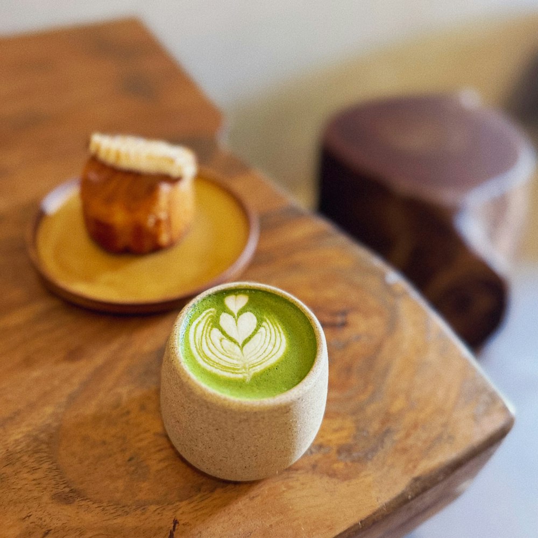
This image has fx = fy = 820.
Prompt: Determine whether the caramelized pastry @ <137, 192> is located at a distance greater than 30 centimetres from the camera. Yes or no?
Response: yes

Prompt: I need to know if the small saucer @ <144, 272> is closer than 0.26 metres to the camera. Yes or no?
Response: no

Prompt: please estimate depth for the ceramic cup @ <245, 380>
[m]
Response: The depth is 0.408 metres.

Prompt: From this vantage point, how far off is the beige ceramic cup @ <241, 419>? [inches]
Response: Roughly 15.4 inches.

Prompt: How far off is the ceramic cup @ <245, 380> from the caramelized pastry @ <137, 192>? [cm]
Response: I'd say 16.8 centimetres.

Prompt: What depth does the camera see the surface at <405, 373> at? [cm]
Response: It's 48.5 centimetres away.

